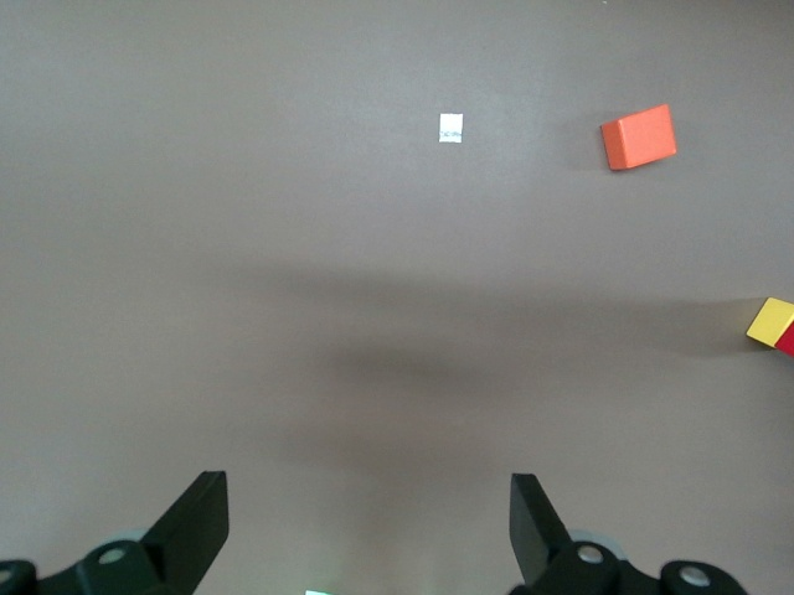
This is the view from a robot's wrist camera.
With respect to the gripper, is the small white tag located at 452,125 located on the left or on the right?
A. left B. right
B
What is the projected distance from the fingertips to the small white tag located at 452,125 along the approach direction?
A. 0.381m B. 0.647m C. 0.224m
A
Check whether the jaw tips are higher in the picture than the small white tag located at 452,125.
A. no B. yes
A
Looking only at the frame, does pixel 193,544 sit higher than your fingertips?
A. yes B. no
B
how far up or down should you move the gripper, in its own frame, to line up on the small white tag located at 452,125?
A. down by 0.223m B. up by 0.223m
B
